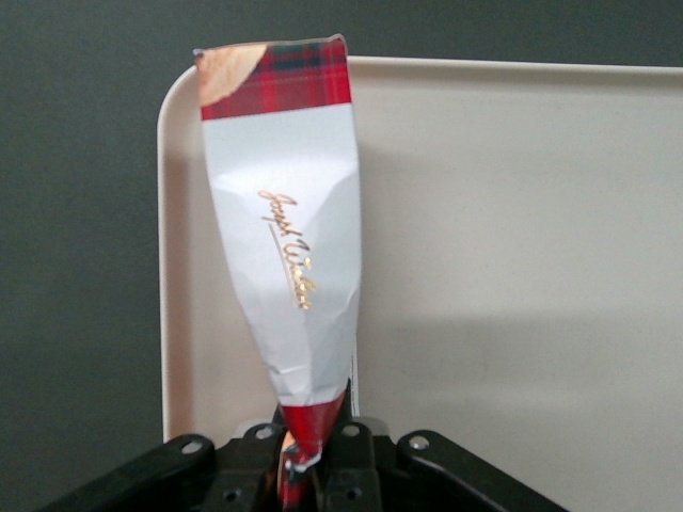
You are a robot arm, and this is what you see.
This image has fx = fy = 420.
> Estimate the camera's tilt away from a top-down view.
Roughly 4°.
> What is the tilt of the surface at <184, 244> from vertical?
Roughly 67°.
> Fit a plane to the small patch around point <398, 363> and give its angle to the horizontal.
Roughly 1°.
